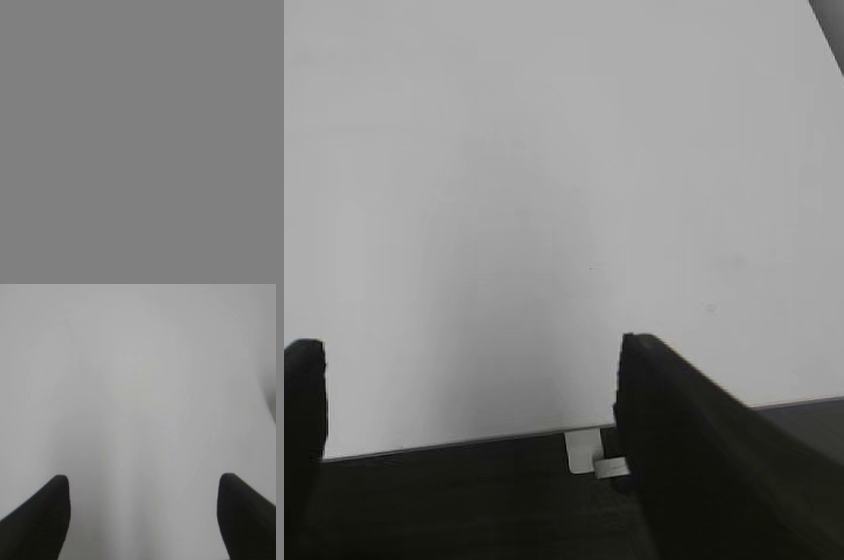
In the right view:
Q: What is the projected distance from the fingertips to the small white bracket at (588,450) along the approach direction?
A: 6.8 in
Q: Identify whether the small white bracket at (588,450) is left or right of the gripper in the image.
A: Right
